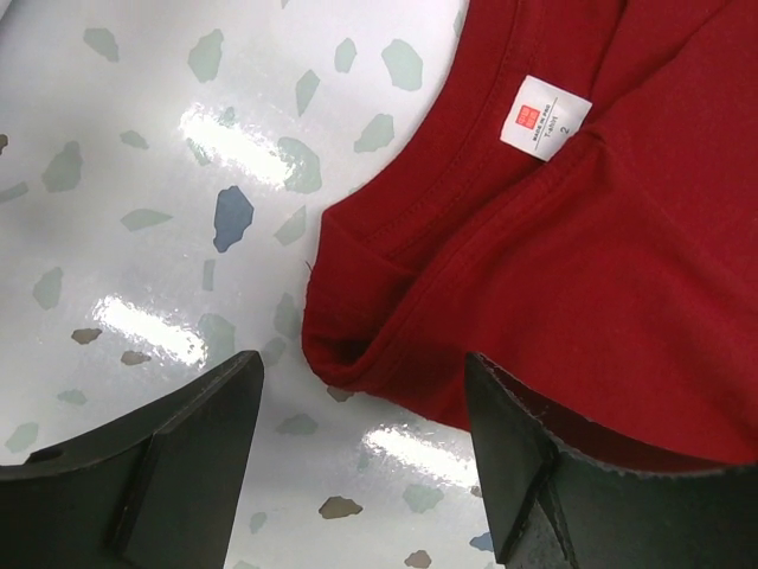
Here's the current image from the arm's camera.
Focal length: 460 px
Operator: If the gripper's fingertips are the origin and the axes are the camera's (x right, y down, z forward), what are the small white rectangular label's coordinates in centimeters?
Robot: 6.5, -8.6, 1.6
